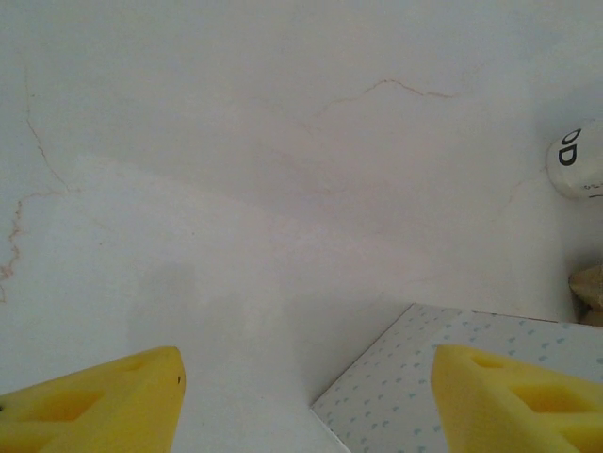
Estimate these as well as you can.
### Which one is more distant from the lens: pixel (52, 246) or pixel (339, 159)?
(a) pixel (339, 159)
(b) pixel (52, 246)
a

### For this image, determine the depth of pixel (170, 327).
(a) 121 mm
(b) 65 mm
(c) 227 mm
c

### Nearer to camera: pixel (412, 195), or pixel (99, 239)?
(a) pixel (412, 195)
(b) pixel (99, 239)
b

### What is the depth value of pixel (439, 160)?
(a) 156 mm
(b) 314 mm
b

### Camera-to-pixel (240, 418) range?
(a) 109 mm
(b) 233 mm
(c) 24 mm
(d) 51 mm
b

